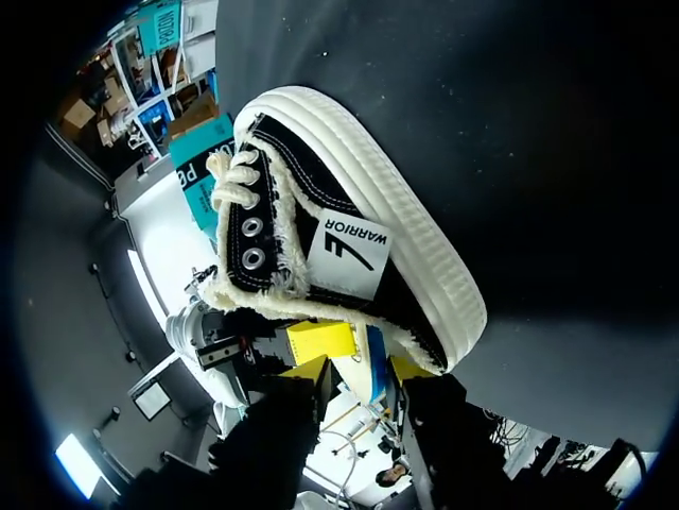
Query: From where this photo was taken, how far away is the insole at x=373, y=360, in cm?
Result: 11.3
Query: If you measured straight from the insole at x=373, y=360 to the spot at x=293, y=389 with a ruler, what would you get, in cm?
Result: 5.4
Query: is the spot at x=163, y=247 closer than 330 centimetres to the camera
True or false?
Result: true
